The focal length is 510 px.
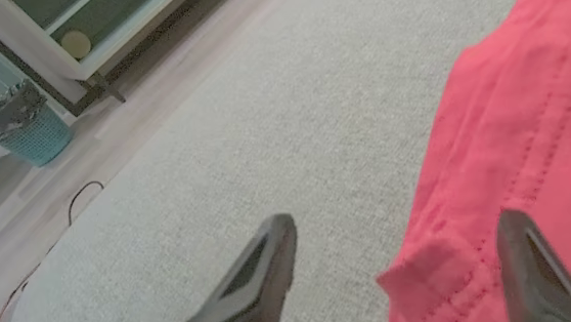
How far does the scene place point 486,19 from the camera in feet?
0.772

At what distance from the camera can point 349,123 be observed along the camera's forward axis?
0.827 feet

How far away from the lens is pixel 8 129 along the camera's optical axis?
193.5 cm

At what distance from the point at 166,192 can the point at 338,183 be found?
15.7 centimetres

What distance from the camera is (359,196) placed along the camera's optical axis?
0.210m

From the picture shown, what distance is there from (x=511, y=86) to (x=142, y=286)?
0.233 m

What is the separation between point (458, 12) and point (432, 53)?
0.108 feet

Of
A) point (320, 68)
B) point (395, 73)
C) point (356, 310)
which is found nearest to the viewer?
point (356, 310)

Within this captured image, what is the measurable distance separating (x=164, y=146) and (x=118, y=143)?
1.424m

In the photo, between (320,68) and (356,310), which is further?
(320,68)

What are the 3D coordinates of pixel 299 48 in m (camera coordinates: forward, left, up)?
(0.370, -0.011, 0.080)

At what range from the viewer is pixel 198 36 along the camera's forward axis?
2073 mm

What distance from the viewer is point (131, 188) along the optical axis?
1.304ft

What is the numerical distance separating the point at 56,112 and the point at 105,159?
69.0 cm

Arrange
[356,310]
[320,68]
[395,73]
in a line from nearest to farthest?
[356,310] → [395,73] → [320,68]

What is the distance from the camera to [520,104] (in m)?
0.108

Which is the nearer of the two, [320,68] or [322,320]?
[322,320]

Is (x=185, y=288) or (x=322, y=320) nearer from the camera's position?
(x=322, y=320)

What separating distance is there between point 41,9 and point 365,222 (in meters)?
2.074

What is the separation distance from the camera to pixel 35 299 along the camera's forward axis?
39.3cm

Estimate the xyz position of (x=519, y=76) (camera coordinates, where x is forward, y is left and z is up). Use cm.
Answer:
(11.1, -5.4, 2.0)

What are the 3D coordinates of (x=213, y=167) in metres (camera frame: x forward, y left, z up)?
(0.323, 0.042, -0.004)

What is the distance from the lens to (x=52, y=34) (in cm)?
200.0
